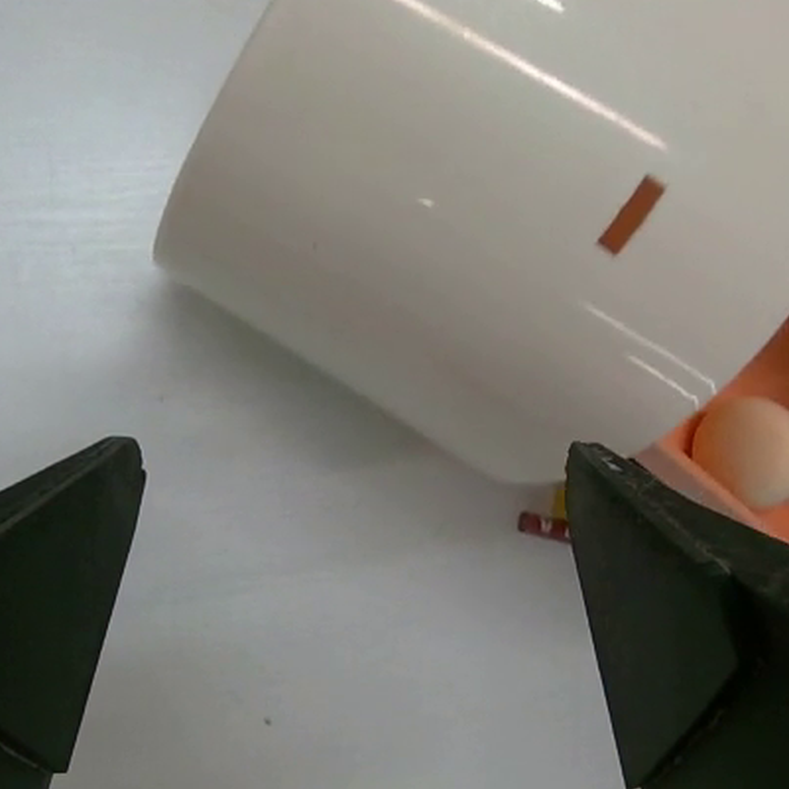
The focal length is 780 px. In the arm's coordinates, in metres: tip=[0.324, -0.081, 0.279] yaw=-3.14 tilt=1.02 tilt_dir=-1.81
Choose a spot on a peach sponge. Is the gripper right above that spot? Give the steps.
Peach sponge: pixel (762, 457)
Spot straight below the gripper: (184, 447)
Gap right in the image ≈ 0.170 m
Gap up in the image ≈ -0.001 m
Image right, in the arm's axes = (cos(yaw), sin(yaw)) = (cos(-3.14), sin(-3.14)) = (-1.000, -0.002)
Image up, in the arm's axes = (-sin(yaw), cos(yaw)) = (0.002, -1.000)
Move = gap right × image right + gap up × image up = 0.170 × (-1.000, -0.002) + (-0.001) × (0.002, -1.000) = (-0.170, 0.001) m
Goal = tip + move = (0.324, -0.081) + (-0.170, 0.001) = (0.154, -0.080) m
Length of the move = √((-0.170)² + 0.001²) = 0.170 m
Lined up (within 0.02 m)? 0.170 ≥ 0.02, so no
